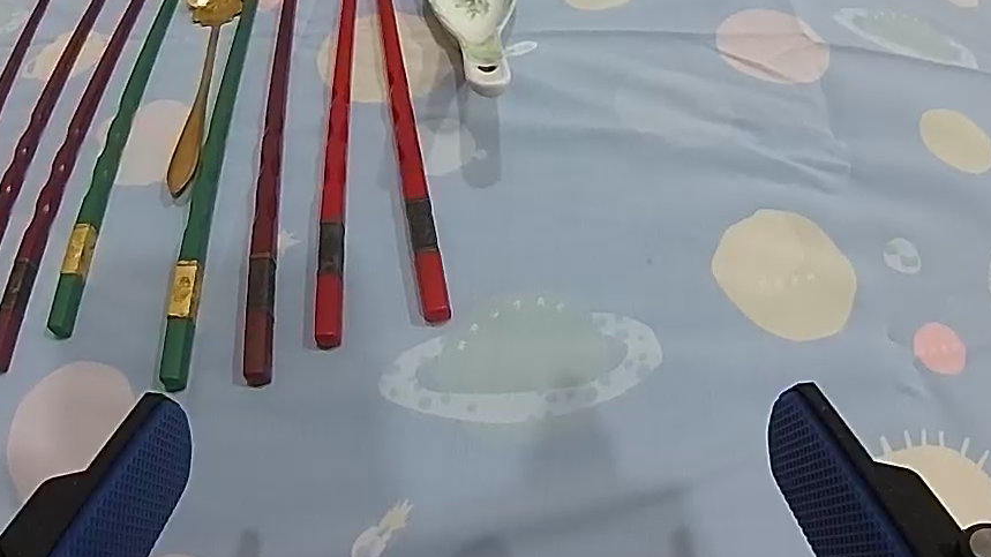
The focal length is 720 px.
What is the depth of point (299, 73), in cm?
26.0
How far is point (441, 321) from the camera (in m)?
0.20
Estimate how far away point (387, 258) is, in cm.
21.1
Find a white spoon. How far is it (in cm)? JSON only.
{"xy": [472, 8], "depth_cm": 27.6}
